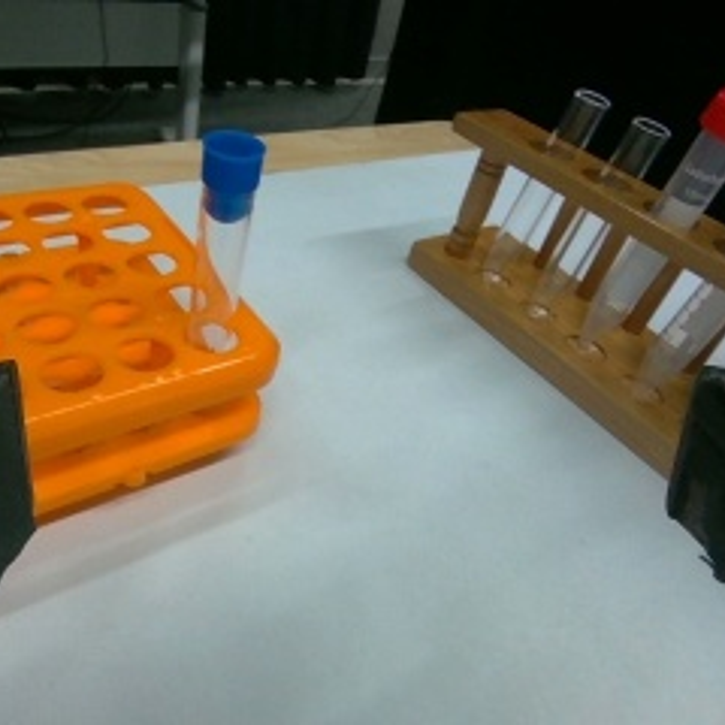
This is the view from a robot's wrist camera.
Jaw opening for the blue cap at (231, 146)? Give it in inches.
0.5 inches.
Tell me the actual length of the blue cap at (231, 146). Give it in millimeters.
22 millimeters.
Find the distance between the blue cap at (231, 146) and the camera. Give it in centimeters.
17.1 centimeters.
